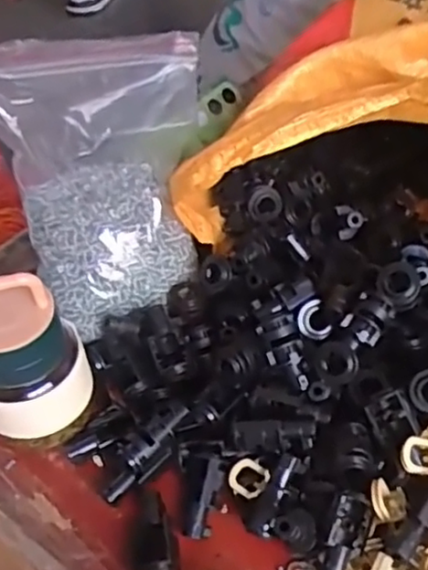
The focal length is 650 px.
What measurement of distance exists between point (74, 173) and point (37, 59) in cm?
8.4

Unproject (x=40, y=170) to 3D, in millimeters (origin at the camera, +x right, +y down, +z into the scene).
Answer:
(-125, -80, 484)

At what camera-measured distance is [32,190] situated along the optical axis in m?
0.488

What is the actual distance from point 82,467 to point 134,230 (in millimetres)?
167

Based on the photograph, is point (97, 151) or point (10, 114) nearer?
point (10, 114)

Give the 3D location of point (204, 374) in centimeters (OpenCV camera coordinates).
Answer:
(-0.7, 6.4, 45.4)

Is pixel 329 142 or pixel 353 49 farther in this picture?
pixel 329 142

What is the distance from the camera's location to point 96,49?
1.524 feet

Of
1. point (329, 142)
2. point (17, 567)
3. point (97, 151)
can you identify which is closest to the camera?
point (17, 567)

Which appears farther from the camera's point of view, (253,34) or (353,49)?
(253,34)

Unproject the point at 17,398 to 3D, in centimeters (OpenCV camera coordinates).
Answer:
(-12.1, 7.1, 39.8)

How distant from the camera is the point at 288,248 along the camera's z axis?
1.546 ft

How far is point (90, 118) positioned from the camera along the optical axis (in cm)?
51.0

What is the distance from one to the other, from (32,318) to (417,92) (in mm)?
275

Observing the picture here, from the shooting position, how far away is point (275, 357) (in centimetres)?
41.7

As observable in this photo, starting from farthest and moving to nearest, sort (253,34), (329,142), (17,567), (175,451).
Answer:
(253,34) → (329,142) → (175,451) → (17,567)

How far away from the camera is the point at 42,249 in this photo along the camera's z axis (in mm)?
469

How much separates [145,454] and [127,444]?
13 millimetres

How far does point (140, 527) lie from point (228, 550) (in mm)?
58

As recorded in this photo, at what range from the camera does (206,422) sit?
42.0cm

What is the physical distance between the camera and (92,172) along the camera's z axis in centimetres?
49.9

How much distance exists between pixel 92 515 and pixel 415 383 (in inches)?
8.75

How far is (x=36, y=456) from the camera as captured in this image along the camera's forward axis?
43.9 cm
